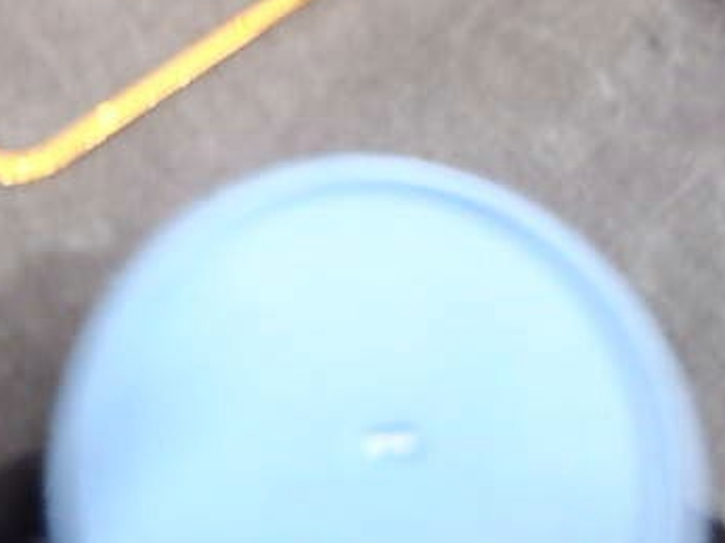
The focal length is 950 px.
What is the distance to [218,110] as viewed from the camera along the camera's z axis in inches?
8.63

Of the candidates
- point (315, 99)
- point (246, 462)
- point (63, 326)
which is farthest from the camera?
point (315, 99)

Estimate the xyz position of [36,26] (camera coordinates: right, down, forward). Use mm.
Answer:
(-76, -57, 219)

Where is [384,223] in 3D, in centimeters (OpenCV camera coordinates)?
(0.2, -0.5, 9.8)

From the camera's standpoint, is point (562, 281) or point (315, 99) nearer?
point (562, 281)

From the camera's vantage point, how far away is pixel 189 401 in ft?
0.289

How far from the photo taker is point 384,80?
22.9 centimetres

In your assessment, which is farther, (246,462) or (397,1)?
(397,1)

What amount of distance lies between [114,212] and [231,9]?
0.060 m

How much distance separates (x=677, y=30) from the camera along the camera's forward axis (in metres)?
0.248

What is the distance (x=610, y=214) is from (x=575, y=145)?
1.9 centimetres

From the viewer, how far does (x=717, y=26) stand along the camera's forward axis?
25.0 cm

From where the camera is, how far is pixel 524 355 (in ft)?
0.312

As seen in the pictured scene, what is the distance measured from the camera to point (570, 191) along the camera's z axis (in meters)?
0.226

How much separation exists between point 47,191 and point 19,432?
0.173ft

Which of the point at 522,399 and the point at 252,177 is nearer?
the point at 522,399

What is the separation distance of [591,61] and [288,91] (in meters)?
0.077

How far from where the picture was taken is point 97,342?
8.9cm

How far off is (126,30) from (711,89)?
14.5 cm

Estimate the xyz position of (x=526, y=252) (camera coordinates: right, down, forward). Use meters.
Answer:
(0.017, -0.002, 0.100)

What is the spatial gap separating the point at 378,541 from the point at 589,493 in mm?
20

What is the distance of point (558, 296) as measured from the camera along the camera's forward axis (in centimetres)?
9.8

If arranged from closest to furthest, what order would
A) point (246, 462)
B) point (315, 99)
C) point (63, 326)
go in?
point (246, 462) < point (63, 326) < point (315, 99)
